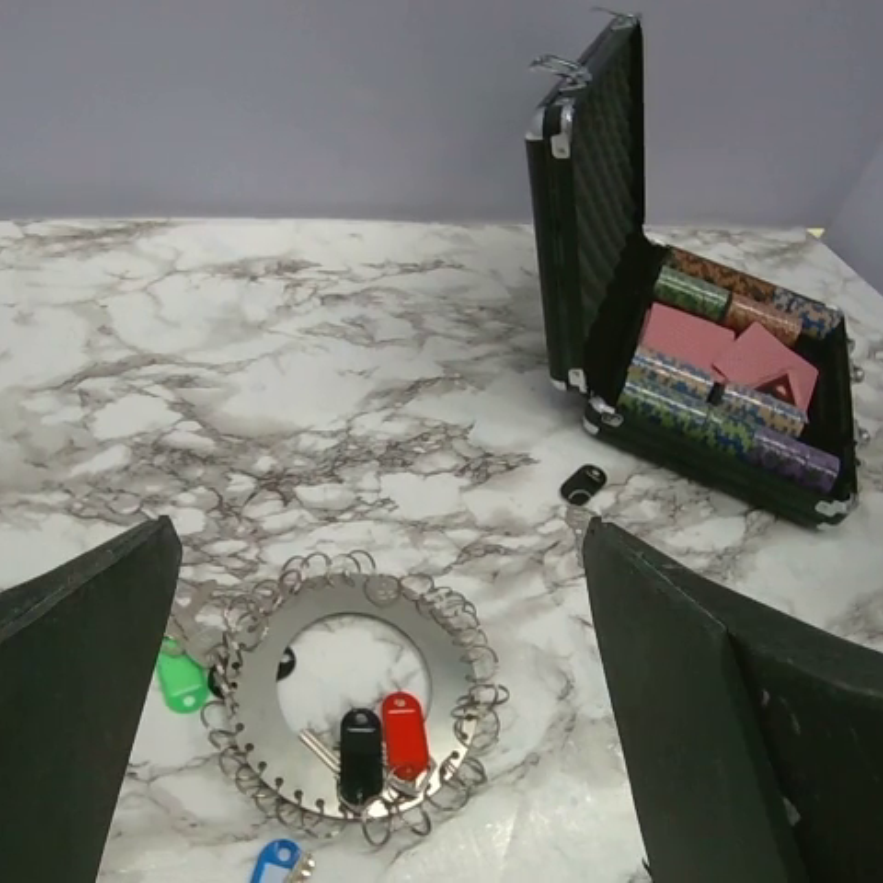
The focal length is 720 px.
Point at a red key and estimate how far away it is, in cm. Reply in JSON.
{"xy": [403, 733], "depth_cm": 37.8}
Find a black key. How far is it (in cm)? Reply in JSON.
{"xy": [361, 753], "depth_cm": 36.6}
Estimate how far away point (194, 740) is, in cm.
36.1
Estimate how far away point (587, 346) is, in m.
0.581
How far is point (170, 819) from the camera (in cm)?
33.7
